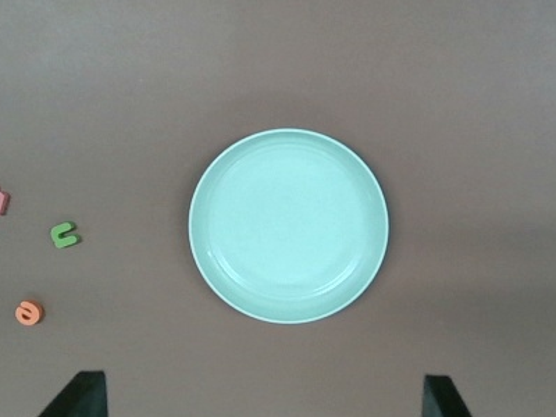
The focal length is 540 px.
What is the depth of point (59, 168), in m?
0.553
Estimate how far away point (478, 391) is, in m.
0.590
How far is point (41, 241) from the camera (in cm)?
56.6
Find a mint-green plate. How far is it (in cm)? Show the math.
Location: (288, 206)
Edges: (189, 226), (388, 226)
Size in the image = 388 - 189 = 199 px
Physical size ~ 19.9 cm
Depth = focal length * physical size / size in the image = 540 * 19.9 / 199 = 54.0 cm
